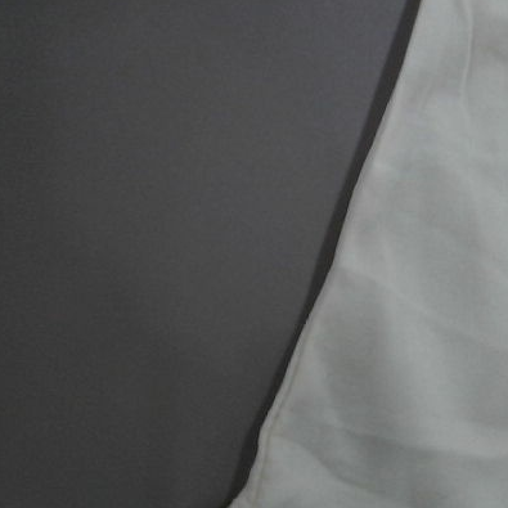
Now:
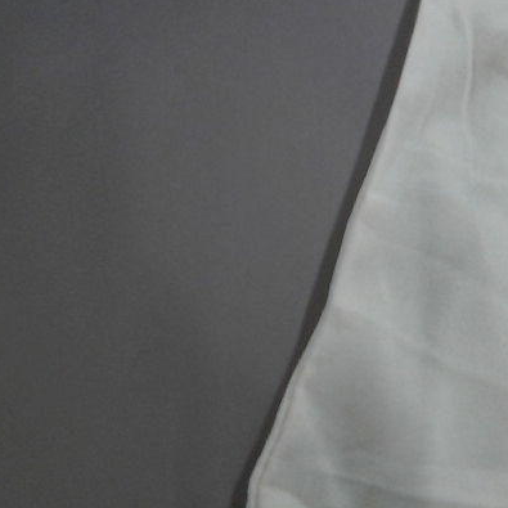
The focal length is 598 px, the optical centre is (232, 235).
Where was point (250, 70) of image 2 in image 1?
[265, 41]
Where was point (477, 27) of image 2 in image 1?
[476, 12]
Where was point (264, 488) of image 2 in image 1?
[274, 438]
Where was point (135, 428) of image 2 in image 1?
[150, 382]
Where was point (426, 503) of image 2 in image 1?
[421, 452]
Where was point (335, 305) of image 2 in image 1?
[341, 266]
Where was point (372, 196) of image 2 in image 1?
[377, 166]
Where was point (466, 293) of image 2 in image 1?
[461, 259]
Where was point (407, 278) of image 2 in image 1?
[408, 244]
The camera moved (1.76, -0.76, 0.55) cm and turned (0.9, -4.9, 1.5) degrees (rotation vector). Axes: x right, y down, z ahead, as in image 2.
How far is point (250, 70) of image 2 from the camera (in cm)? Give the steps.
Match in image 1: (265, 41)
Lens distortion: small
With the camera's turn undone = (265, 41) rotated by (-0.9, 4.9, -1.5) degrees = (311, 48)
Shift in x = 311 − 250 = 61 px
Pixels from centre = 311 − 232 = 79 px
Depth = (focal length × move right − pixels from centre × move ahead) ÷ shift = (598 × 1.76 − 79 × 0.55) ÷ 61 = (1052.48 − 43.45) ÷ 61 = 1009.03 ÷ 61 = 16.5 cm
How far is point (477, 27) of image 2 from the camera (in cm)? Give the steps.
Match in image 1: (476, 12)
Lens distortion: small
With the camera's turn undone = (476, 12) rotated by (-0.9, 4.9, -1.5) degrees = (530, 7)
Shift in x = 530 − 477 = 53 px
Pixels from centre = 530 − 232 = 298 px
Depth = (focal length × move right − pixels from centre × move ahead) ÷ shift = (598 × 1.76 − 298 × 0.55) ÷ 53 = (1052.48 − 163.9) ÷ 53 = 888.58 ÷ 53 = 16.8 cm
